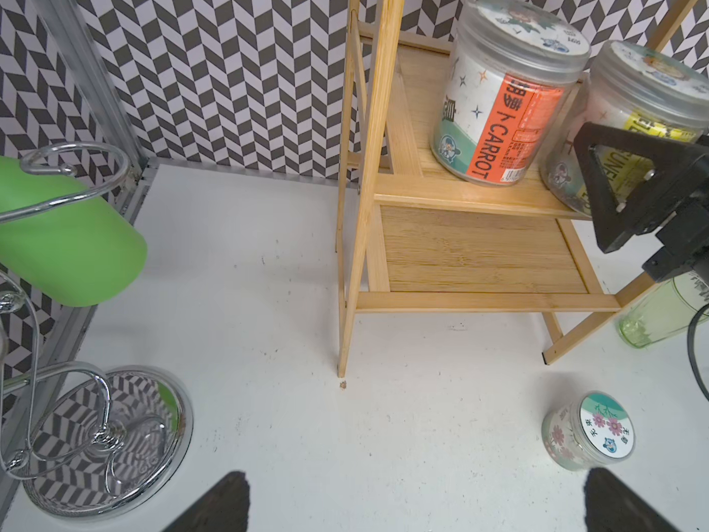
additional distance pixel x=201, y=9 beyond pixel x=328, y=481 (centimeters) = 10
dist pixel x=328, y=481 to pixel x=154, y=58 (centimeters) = 59
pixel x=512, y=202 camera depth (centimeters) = 24
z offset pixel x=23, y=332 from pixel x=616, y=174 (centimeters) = 27
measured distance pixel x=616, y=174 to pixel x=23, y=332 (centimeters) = 66
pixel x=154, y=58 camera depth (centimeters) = 55
